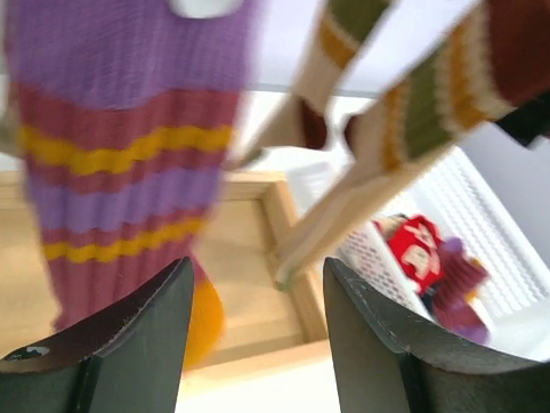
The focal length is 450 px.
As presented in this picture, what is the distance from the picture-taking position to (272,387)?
0.477 metres

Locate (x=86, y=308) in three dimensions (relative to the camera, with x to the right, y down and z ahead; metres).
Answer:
(-0.088, 0.047, 0.201)

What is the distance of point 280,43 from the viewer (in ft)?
2.308

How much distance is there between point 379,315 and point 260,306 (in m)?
0.432

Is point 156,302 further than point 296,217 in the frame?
No

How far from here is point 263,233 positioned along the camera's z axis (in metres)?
0.571

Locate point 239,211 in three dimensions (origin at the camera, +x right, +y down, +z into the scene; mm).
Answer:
(-50, 8, 572)

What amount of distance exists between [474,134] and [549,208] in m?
0.202

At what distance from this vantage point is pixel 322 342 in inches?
18.81

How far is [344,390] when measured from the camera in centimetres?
11.4

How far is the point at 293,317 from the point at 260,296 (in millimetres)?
47

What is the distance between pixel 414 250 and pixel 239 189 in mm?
243

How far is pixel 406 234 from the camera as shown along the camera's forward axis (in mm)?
604

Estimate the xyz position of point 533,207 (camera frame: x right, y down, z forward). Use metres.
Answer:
(0.452, 0.001, 0.812)

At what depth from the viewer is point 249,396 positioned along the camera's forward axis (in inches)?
18.14

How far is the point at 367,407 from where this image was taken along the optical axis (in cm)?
8.9

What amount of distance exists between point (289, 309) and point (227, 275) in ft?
0.273

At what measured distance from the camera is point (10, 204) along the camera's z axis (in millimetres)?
448

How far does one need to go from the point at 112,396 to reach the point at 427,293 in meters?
0.582

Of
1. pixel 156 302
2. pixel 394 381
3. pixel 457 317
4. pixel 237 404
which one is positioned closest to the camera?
pixel 394 381

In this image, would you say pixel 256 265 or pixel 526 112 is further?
pixel 256 265

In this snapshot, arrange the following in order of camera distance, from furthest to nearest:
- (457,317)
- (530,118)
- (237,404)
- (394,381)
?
(457,317) → (237,404) → (530,118) → (394,381)
